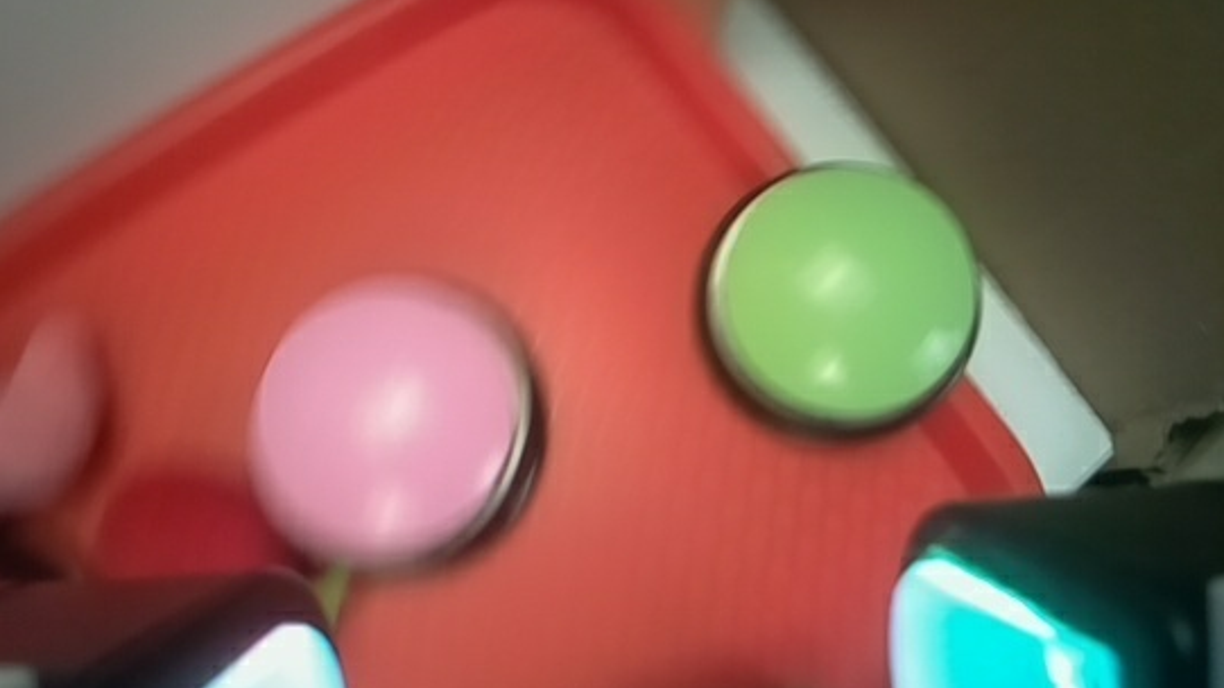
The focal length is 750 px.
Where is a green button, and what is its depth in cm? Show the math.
Pixel: (842, 299)
Edge pixels: (710, 273), (976, 318)
Apparent size = sqrt((976 - 710)^2 + (318 - 273)^2) = 270 px
Real size ≈ 7.7 cm
Distance = focal length * real size / apparent size = 750 * 7.7 / 270 = 21.4 cm
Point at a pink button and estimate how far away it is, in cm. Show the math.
Pixel: (390, 406)
Edge pixels: (254, 422), (528, 422)
Apparent size = 528 - 254 = 274 px
Real size ≈ 7.5 cm
Distance = focal length * real size / apparent size = 750 * 7.5 / 274 = 20.5 cm
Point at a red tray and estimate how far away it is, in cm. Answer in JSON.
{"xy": [512, 125], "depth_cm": 26.6}
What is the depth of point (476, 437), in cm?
20.6
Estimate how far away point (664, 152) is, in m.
0.268
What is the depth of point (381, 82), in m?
0.266
